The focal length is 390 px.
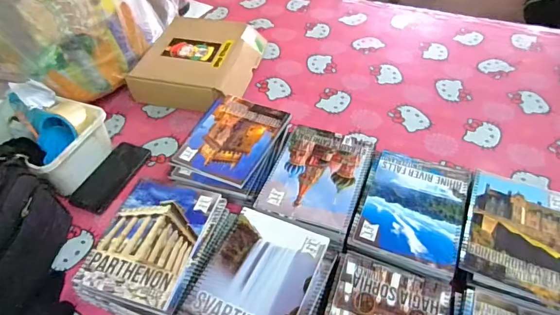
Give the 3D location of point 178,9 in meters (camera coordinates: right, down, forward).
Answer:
(-0.292, -0.425, 1.113)

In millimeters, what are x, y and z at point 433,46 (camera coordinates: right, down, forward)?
(399, -288, 1006)

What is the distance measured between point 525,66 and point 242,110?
70.7 cm

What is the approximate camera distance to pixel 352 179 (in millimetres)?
657

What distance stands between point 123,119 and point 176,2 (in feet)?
1.365

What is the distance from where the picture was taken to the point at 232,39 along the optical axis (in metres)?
0.930

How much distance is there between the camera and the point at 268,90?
0.909 metres

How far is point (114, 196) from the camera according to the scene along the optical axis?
74.1 cm

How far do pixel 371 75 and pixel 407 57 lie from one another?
0.124 metres

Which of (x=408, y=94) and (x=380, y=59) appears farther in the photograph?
(x=380, y=59)

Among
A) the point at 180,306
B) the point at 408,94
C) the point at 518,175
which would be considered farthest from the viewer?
the point at 408,94

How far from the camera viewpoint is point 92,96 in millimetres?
855

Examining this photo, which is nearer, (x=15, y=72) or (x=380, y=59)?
(x=15, y=72)

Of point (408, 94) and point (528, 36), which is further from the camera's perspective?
point (528, 36)

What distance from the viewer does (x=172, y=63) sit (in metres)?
0.861

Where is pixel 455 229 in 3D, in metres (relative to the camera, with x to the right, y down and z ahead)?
(0.265, 0.109, 0.583)

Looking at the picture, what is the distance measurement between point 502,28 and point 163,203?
99.8 centimetres

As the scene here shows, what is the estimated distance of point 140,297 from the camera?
0.535 m

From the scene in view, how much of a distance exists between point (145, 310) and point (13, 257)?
8.09 inches

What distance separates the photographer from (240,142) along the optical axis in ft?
2.356

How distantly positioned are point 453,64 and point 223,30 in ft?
1.900

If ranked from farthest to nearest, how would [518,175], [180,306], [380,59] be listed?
[380,59]
[518,175]
[180,306]

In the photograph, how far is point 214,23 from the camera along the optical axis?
963 mm
